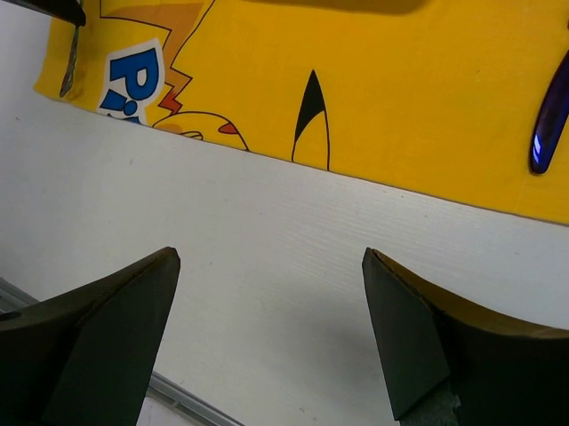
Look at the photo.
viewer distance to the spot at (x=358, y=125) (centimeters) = 28.5
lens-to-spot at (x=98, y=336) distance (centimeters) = 8.6
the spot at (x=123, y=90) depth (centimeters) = 37.6
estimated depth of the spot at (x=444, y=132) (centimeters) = 26.3
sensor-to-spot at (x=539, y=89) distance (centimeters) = 24.0
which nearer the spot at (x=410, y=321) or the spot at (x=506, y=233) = spot at (x=410, y=321)
